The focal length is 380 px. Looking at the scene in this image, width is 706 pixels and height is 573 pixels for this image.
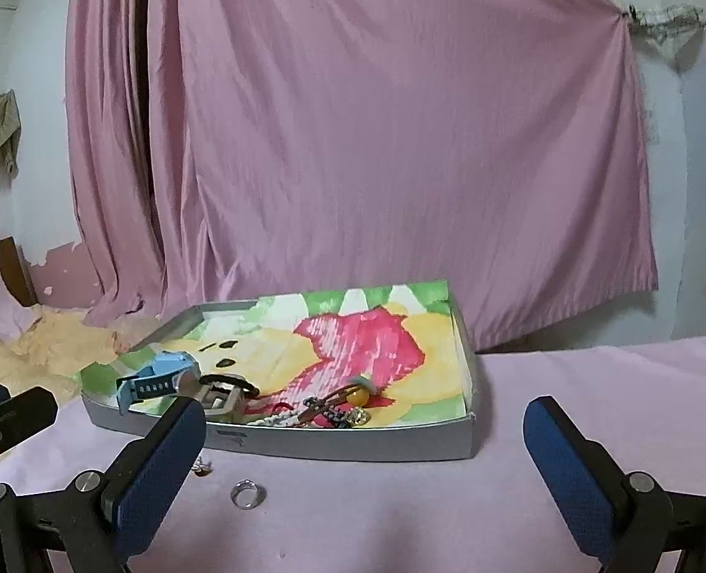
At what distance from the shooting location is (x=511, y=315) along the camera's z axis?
3.296ft

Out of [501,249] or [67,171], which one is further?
[67,171]

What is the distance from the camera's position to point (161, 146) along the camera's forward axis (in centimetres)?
108.3

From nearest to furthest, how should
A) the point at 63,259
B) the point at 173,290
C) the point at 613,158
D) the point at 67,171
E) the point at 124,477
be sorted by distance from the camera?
the point at 124,477 → the point at 613,158 → the point at 173,290 → the point at 67,171 → the point at 63,259

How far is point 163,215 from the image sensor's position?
1.15 metres

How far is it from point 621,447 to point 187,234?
1160 millimetres

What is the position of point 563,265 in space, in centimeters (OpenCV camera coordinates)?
(58.9, -6.2, 95.1)

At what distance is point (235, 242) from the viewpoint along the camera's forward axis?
107.3 centimetres

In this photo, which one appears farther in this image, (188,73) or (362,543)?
(188,73)

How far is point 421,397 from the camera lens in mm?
298

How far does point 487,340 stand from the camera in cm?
104.9

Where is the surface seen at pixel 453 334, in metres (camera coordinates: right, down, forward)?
(0.105, 0.050, 0.386)

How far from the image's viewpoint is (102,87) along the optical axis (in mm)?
1164

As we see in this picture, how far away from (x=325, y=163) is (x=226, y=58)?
0.48 metres

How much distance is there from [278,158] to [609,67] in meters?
1.03

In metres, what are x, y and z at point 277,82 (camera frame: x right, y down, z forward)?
(-0.230, -0.616, 1.014)

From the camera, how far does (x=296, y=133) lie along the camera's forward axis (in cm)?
103.8

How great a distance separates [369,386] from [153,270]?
1443 mm

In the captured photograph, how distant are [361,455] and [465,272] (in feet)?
2.88

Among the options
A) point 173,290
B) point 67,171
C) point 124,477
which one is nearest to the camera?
point 124,477

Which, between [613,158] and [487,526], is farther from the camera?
[613,158]

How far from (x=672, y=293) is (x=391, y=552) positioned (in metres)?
1.40

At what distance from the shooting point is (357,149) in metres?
1.02
